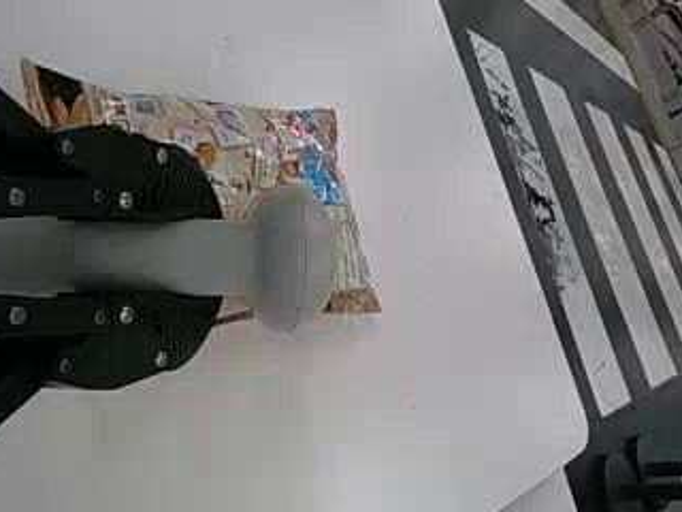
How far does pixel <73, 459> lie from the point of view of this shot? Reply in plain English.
The z-distance from the camera to pixel <73, 459> is 0.8 ft.
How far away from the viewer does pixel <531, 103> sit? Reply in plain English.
The range from the camera to pixel <531, 103> is 9.7 ft.
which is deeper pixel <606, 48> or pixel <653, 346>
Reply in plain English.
As for pixel <606, 48> and pixel <653, 346>, the farther away is pixel <606, 48>.
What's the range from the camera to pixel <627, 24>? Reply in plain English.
The distance from the camera to pixel <627, 24> is 19.0 ft.
